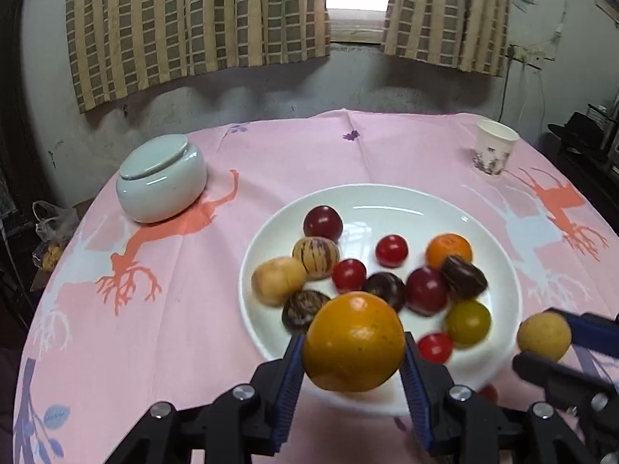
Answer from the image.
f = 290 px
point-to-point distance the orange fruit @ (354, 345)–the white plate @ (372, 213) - 9.7 inches
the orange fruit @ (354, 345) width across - 1.4 inches
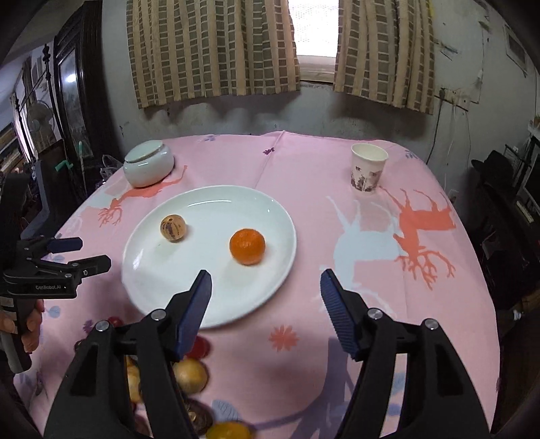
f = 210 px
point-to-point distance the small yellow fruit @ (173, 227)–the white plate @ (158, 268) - 2.6 inches
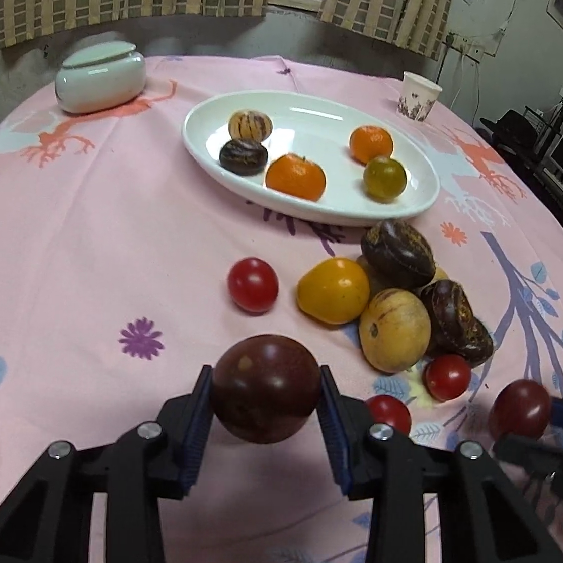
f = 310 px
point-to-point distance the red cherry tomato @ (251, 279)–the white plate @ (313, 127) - 10.1 inches
